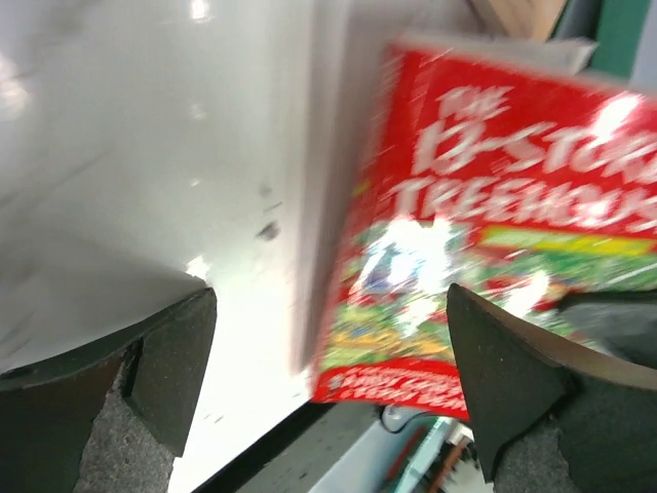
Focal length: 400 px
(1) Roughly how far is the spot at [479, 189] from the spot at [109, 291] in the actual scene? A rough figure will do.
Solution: Approx. 13 cm.
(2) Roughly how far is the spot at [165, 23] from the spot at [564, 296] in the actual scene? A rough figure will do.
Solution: Approx. 18 cm.
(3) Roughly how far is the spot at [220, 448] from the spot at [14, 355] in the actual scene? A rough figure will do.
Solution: Approx. 14 cm.
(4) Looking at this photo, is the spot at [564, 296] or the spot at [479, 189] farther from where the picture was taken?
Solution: The spot at [564, 296].
